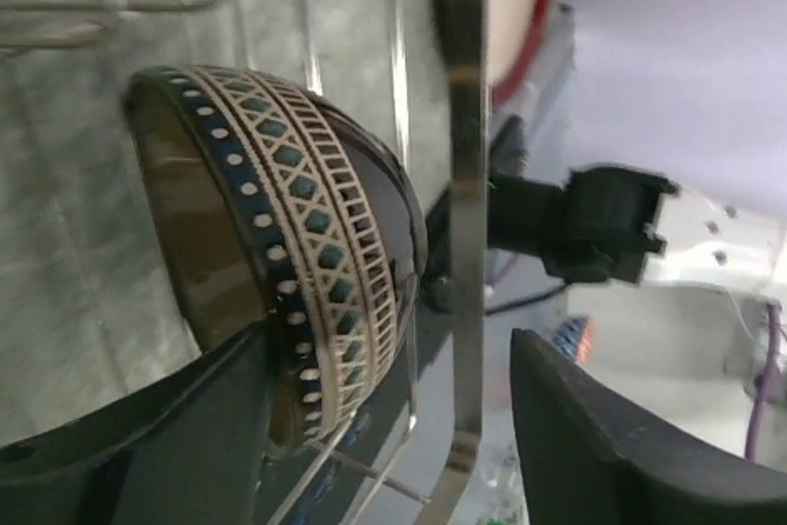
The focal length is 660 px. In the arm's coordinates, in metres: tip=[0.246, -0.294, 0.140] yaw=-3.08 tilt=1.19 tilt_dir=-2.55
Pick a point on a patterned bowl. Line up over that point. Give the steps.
Patterned bowl: at (290, 224)
Spot straight below the gripper: (363, 332)
Offset right in the picture ≈ -0.008 m
Offset up in the picture ≈ 0.028 m
Picture right, in the arm's axes = (cos(yaw), sin(yaw)) = (cos(-3.08), sin(-3.08)) = (-0.998, -0.062)
Picture up, in the arm's axes = (-sin(yaw), cos(yaw)) = (0.062, -0.998)
Move = offset right * picture right + offset up * picture up = -0.008 * (-0.998, -0.062) + 0.028 * (0.062, -0.998) = (0.010, -0.027) m
Goal = tip + move = (0.246, -0.294) + (0.010, -0.027) = (0.256, -0.321) m
Length of the move = sqrt(0.010^2 + (-0.027)^2) = 0.029 m
Lined up to begin with (within 0.02 m)? 0.029 >= 0.02, so no
